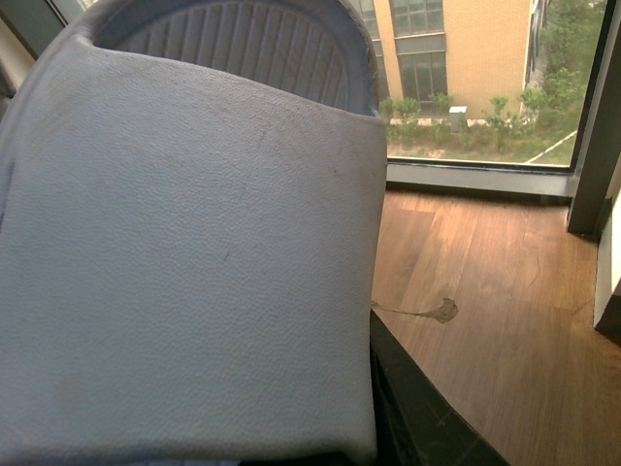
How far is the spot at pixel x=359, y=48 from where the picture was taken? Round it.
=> 4 in
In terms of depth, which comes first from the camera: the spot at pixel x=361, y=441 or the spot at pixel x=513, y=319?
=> The spot at pixel x=361, y=441
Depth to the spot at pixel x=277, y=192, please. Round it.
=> 3 in
